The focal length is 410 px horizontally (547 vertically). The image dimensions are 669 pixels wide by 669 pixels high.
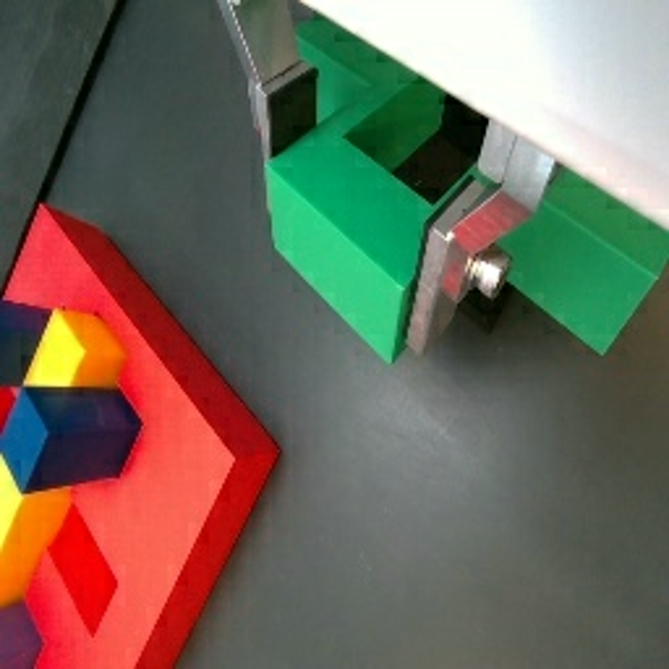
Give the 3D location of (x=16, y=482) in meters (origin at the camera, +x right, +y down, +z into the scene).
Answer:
(-0.159, 0.056, 0.208)

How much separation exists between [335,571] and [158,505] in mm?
111

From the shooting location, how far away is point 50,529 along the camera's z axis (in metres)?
0.278

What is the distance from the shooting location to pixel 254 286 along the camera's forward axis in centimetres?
29.3

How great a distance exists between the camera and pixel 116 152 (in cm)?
36.5

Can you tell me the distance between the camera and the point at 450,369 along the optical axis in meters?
0.235

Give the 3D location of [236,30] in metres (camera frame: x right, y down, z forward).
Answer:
(-0.030, -0.077, 0.135)

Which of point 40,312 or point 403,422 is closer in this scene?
point 403,422

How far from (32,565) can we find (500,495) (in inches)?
12.04

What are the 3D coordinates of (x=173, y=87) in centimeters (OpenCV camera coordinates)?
(-12.9, -15.9, 34.4)

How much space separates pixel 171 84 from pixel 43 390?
0.729ft

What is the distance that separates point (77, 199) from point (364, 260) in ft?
1.172

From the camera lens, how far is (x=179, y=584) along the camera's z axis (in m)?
0.238

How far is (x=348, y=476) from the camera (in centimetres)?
25.3

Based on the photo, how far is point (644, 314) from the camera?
20.1 cm

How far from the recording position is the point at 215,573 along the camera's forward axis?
275 mm

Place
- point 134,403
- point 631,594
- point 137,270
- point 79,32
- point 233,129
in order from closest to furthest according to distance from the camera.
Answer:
point 631,594 < point 134,403 < point 233,129 < point 137,270 < point 79,32

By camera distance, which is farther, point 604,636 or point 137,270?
point 137,270

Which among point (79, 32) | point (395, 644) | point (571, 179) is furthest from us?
point (79, 32)

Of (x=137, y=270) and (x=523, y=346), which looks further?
(x=137, y=270)

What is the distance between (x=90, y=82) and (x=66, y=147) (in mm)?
53

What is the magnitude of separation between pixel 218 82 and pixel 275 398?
0.645ft

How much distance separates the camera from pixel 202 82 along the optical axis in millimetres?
331
